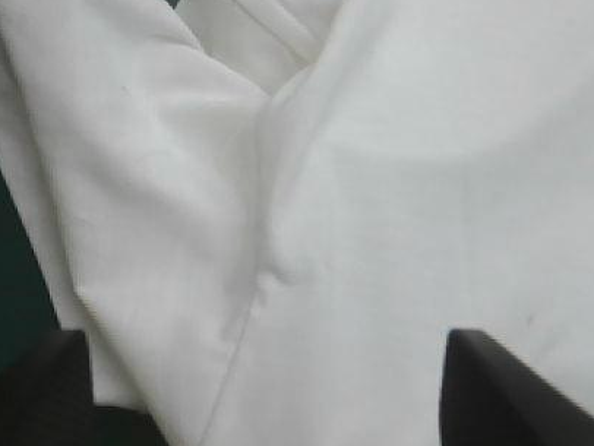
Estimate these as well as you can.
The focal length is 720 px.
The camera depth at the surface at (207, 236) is 9.3 inches.
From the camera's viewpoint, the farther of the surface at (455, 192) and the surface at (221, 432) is the surface at (455, 192).
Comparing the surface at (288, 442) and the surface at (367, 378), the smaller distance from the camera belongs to the surface at (288, 442).
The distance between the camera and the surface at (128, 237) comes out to 9.2 inches.
